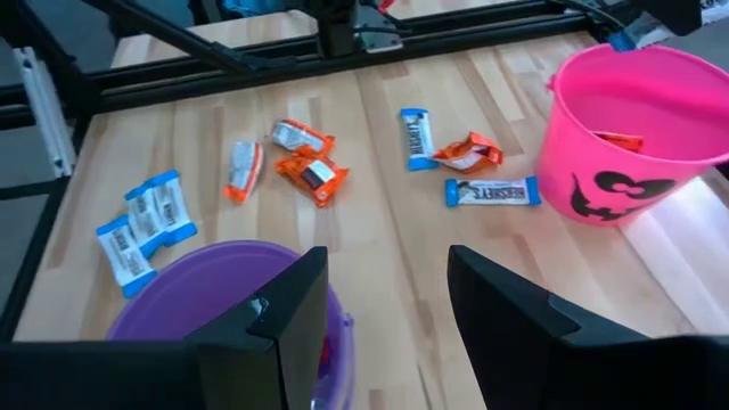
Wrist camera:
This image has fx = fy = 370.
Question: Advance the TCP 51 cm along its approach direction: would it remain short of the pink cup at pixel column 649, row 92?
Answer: nope

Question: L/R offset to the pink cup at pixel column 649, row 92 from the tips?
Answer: right by 265 mm

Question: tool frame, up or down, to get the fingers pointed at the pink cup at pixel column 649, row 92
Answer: up

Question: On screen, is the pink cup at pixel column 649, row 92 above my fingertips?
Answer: yep

